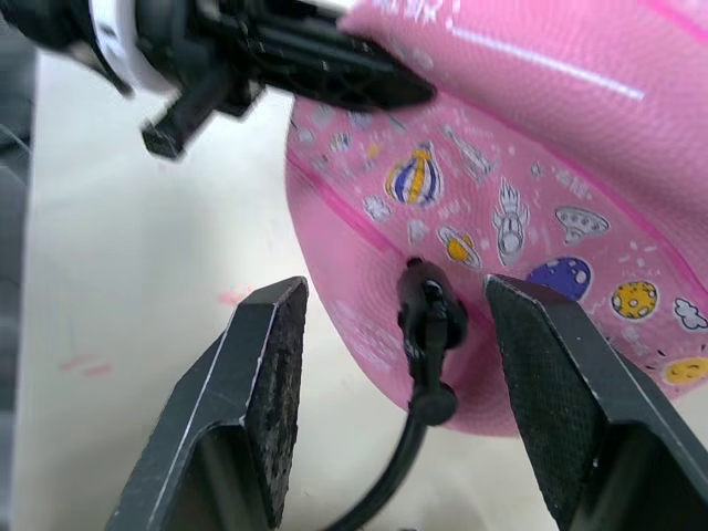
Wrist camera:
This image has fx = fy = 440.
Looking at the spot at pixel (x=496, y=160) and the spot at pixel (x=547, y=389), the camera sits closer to the spot at pixel (x=547, y=389).
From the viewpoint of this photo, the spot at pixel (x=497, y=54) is 0.12 metres away.
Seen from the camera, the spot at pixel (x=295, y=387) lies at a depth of 0.08 metres.
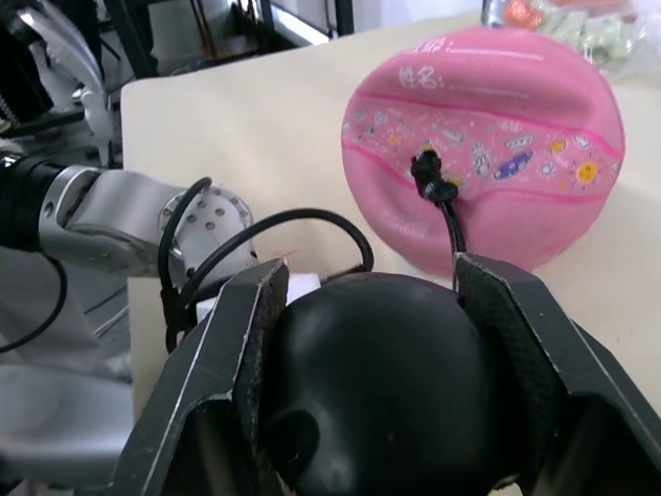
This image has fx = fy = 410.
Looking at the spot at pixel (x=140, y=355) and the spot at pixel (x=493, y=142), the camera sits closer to the spot at pixel (x=493, y=142).
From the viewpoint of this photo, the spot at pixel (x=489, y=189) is 0.23 metres away.
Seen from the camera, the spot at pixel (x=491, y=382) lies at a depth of 0.07 metres.
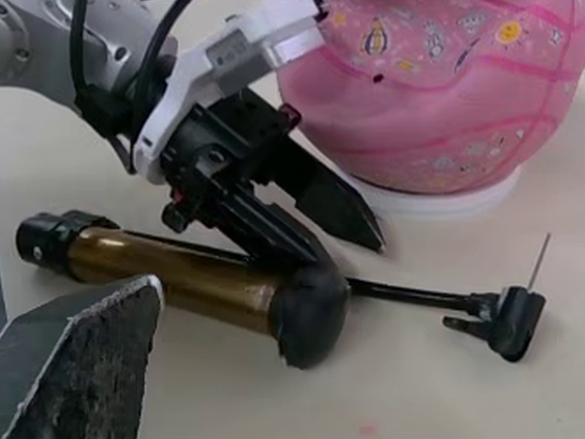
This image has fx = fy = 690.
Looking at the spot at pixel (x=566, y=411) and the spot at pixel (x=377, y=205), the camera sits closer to the spot at pixel (x=566, y=411).
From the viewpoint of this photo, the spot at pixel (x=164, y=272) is 0.34 metres away.
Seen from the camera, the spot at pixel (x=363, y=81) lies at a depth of 0.37 metres.
